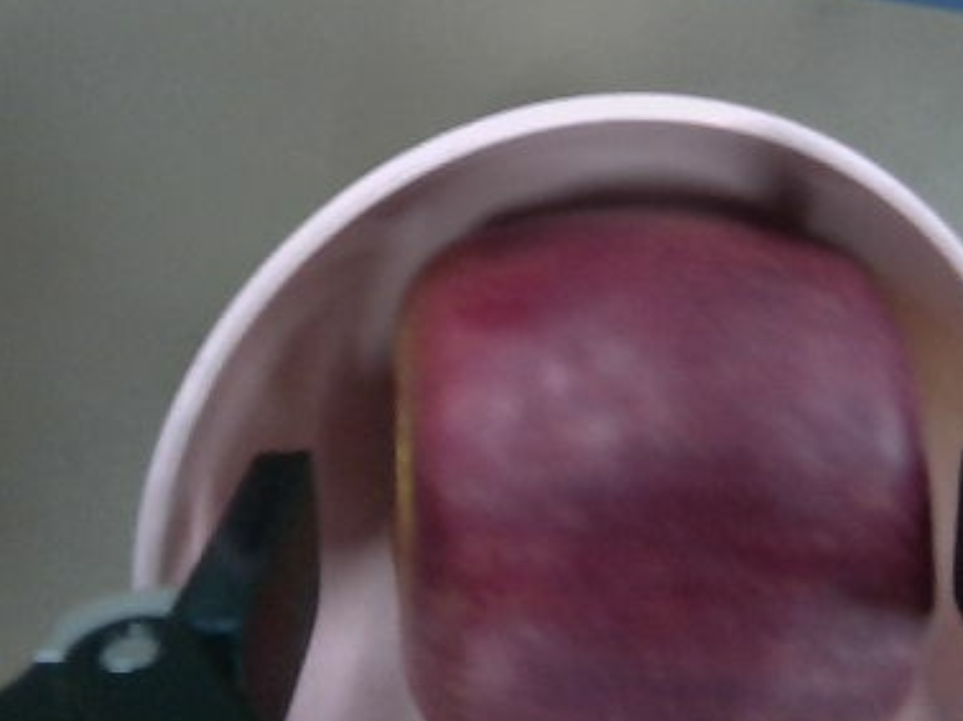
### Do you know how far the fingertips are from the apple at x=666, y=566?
1.8 centimetres

